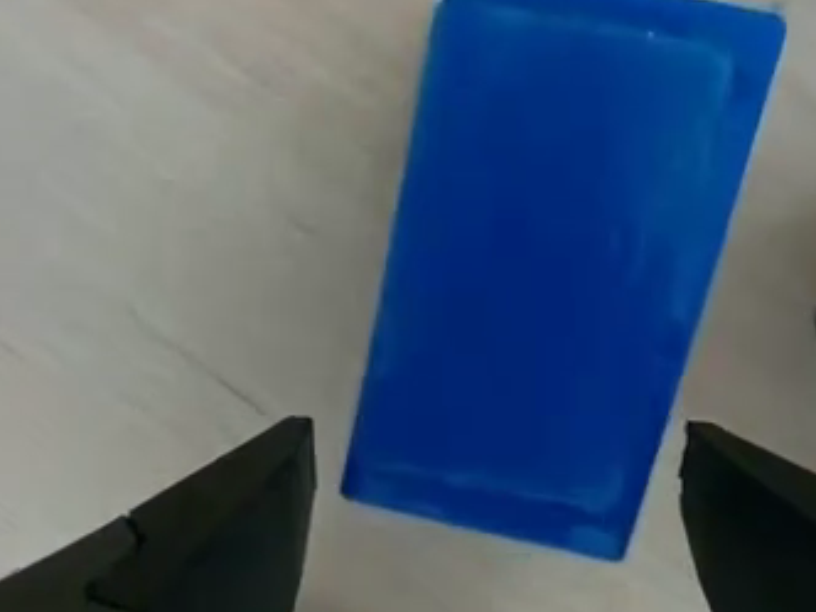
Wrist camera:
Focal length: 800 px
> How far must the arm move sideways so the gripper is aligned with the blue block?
0.6 centimetres to the right, roughly.
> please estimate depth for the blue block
About 8.4 centimetres from the camera.
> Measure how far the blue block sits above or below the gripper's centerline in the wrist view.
The blue block is 3.3 centimetres up.
